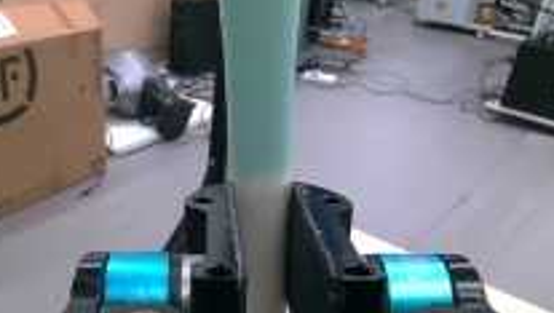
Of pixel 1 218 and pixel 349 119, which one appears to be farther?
pixel 349 119

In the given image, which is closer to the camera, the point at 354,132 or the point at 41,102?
the point at 41,102

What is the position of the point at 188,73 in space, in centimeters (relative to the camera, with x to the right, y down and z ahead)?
(-49.1, -45.1, 320.5)

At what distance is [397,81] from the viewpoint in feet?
11.82

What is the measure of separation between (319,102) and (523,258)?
1.44m

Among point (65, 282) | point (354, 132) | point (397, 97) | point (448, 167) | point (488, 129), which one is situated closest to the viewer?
point (65, 282)

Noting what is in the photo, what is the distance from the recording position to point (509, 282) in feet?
5.85

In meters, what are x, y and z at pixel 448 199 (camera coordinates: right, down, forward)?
(0.628, 0.164, 2.244)

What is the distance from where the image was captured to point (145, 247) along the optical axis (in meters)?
1.71

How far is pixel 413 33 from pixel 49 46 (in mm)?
3720

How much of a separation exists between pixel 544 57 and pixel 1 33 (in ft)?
7.89

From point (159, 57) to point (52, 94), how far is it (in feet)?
5.35

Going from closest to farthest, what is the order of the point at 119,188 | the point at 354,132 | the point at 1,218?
1. the point at 1,218
2. the point at 119,188
3. the point at 354,132

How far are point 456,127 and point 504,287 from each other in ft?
4.46

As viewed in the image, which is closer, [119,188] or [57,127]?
[57,127]

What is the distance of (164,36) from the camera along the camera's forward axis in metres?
3.36

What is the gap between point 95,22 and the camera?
1.90 m

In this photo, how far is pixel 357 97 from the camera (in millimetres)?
3241

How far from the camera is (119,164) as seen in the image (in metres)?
2.18

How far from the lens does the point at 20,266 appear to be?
1.53m

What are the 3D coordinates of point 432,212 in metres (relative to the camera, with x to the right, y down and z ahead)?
(0.545, 0.205, 2.141)

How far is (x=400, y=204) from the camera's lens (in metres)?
2.17

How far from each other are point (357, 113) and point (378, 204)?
0.94m
